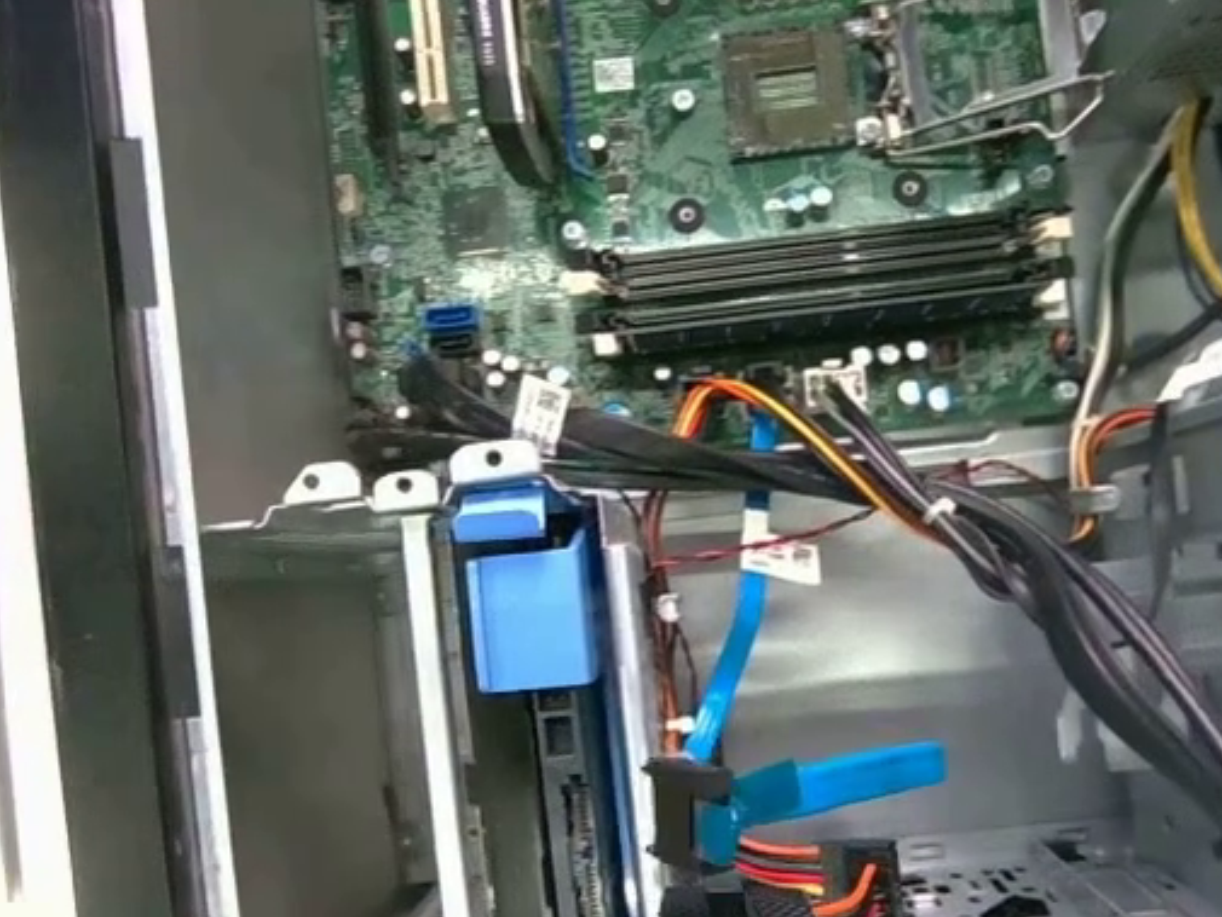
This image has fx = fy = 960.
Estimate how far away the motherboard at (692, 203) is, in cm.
32.3
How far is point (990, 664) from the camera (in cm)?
33.6
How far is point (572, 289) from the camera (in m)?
0.308
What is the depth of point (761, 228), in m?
0.322
